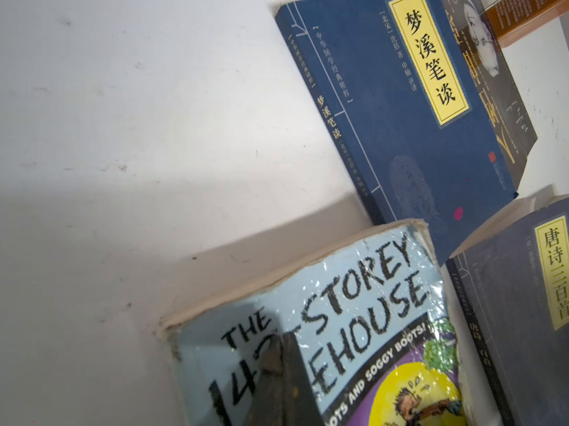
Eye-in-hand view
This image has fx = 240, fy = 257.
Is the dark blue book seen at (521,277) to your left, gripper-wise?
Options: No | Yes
No
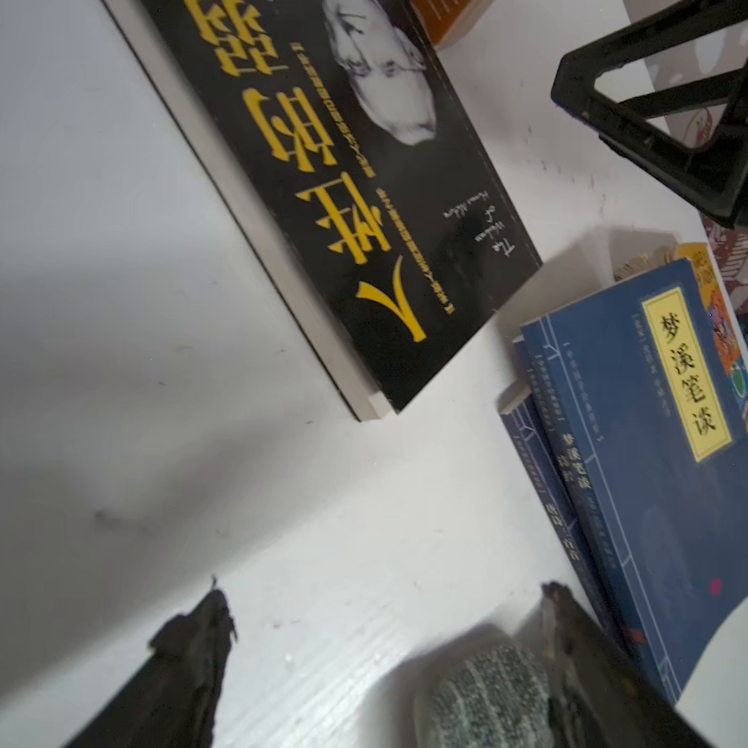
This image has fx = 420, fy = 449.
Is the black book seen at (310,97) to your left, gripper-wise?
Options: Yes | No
Yes
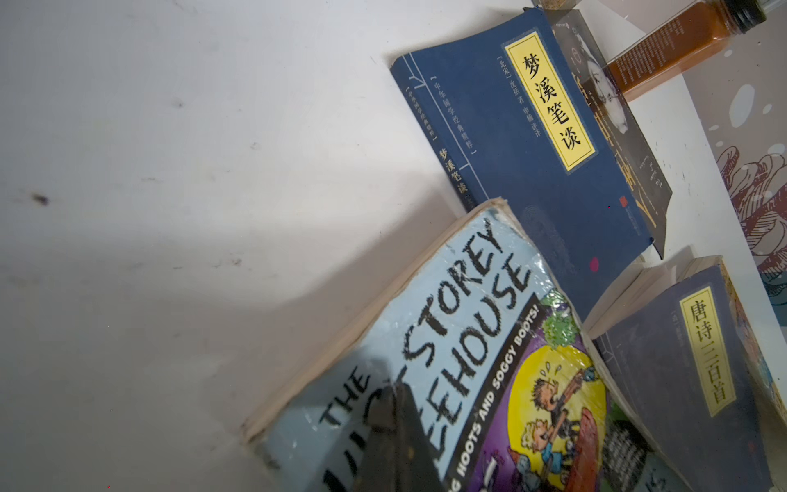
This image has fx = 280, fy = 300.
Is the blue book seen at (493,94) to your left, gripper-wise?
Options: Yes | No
No
